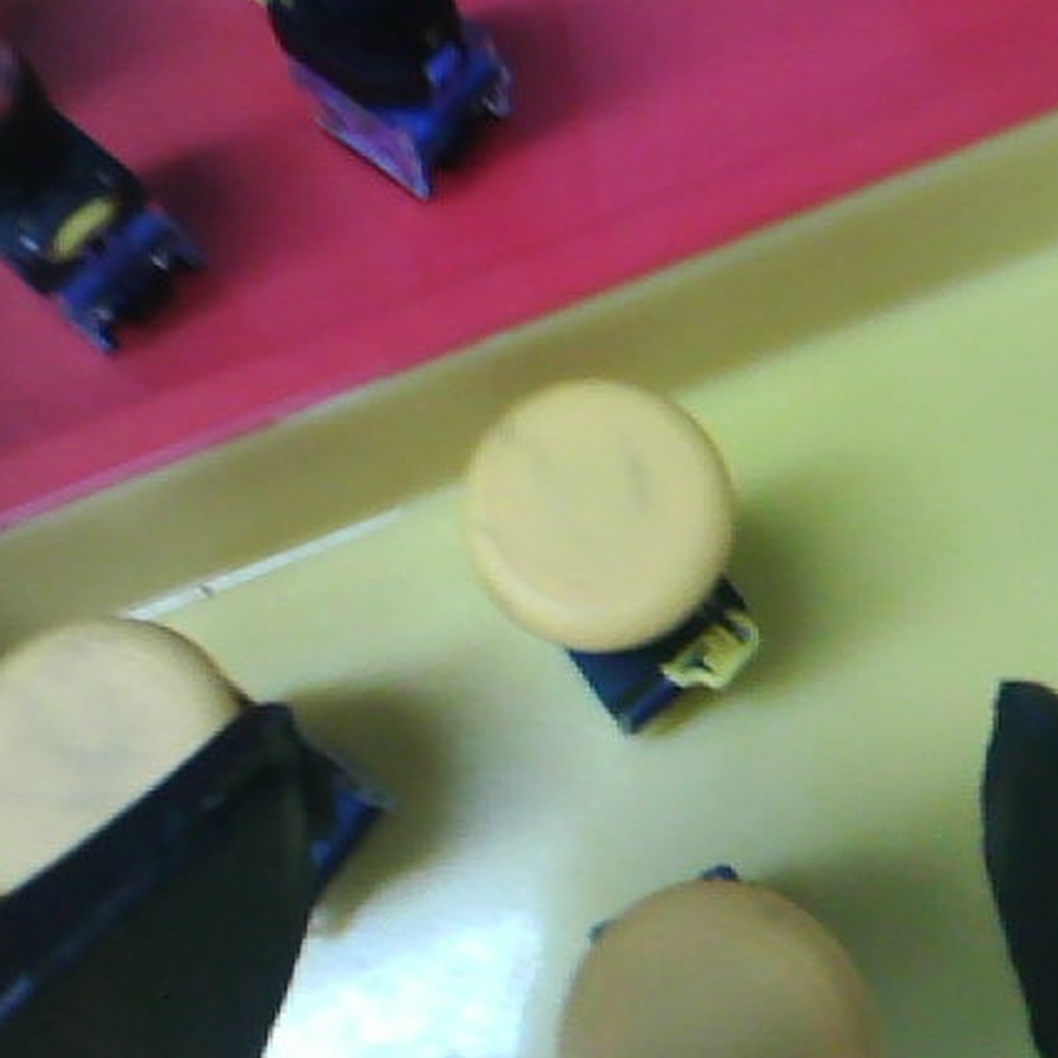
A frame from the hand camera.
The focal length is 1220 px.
| distance the red tray at (729, 60) to the yellow button at (598, 519) | 15.4 cm |
| the red tray at (729, 60) distance from lens | 28.1 cm |
| the yellow button at (598, 519) width (real) | 3.6 cm |
